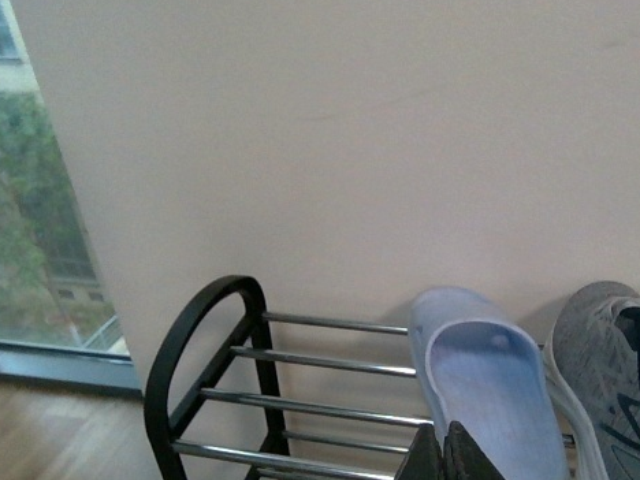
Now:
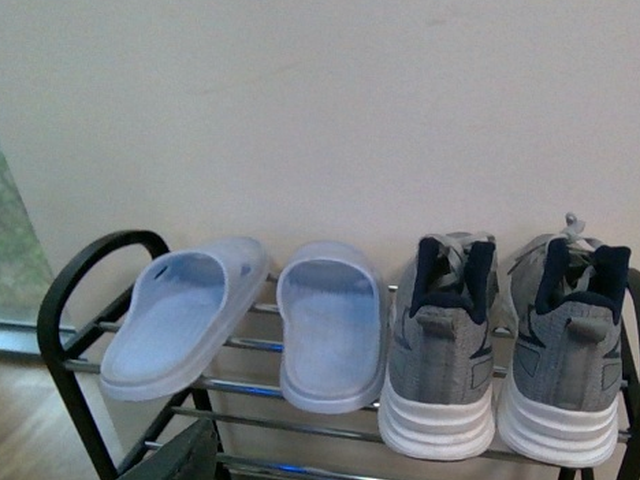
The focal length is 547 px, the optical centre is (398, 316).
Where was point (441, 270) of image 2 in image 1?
moved
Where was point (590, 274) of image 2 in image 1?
moved
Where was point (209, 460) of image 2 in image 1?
on the gripper
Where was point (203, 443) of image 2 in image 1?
on the gripper
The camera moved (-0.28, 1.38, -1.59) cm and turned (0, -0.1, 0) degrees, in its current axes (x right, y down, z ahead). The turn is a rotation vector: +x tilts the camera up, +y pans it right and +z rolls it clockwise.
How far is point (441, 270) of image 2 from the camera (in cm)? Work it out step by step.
Same point in image 1: it moved, so can't triangulate
Depth ≈ 37.0 cm
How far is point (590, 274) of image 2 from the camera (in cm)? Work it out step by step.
Same point in image 1: it moved, so can't triangulate
Depth ≈ 34.8 cm
